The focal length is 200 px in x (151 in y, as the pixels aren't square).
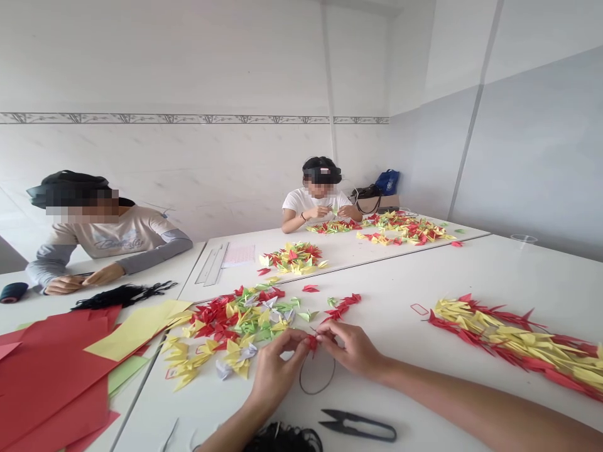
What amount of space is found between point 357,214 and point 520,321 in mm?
880

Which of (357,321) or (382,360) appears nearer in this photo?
(382,360)

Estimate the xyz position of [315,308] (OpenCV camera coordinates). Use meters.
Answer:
(0.039, 0.275, 0.498)

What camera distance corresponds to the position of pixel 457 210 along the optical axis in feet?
5.022

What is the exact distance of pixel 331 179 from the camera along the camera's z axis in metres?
0.989

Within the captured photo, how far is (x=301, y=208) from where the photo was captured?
1.167 m

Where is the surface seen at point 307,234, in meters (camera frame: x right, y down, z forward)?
(0.039, 0.061, 1.040)

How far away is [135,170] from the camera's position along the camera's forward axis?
73.81 inches

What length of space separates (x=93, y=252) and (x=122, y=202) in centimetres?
37.4

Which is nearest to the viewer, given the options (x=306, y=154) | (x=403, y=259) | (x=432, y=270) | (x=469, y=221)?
(x=432, y=270)

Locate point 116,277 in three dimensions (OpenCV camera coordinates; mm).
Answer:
(-664, 248, 812)

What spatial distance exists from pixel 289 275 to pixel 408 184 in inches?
77.42

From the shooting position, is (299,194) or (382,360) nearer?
(382,360)

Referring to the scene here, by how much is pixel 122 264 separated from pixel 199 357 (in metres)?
0.646

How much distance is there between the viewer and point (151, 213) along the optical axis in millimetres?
1071

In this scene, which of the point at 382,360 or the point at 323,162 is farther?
the point at 323,162

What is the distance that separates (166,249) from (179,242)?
0.067 metres

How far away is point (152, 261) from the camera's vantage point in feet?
2.952

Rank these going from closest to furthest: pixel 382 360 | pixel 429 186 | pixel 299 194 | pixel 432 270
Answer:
1. pixel 382 360
2. pixel 432 270
3. pixel 299 194
4. pixel 429 186

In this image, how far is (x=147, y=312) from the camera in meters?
0.584

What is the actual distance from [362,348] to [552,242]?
5.943 feet

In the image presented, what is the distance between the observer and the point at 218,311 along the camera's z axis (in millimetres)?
522

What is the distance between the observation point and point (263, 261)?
0.764 m
